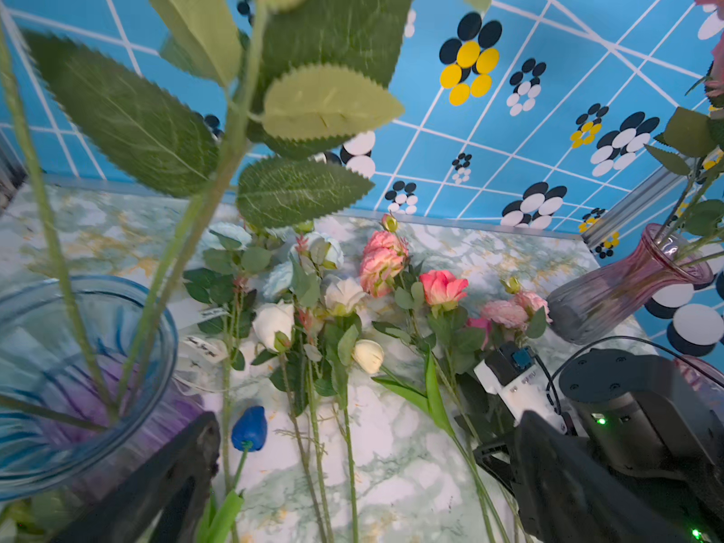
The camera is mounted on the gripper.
A tight bounding box around the blue flower seen at (249,431) must grow to also include the pink flower seen at (442,287). Which side edge has to be pushed outward, the left or right one?
right
If the gripper needs to reach the pink flower seen at (442,287), does it go left or right from the camera's viewpoint?
right
If a depth cutoff kept only the closer of the pink flower seen at (442,287) and the blue flower seen at (249,431), would the pink flower seen at (442,287) be kept?
no
Is `depth(the blue flower seen at (249,431)) - depth(the pink flower seen at (442,287))` positive or negative?
negative
Should the camera pan left to bring the blue flower seen at (249,431) to the centre of the shot?
yes
